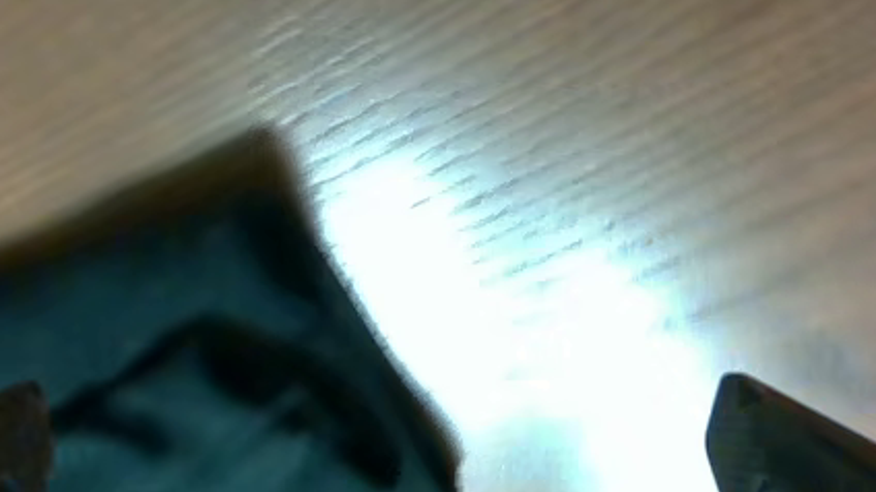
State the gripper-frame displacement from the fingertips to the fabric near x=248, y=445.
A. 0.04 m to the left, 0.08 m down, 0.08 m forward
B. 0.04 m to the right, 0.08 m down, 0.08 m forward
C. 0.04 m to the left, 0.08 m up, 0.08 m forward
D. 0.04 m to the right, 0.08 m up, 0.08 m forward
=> A.
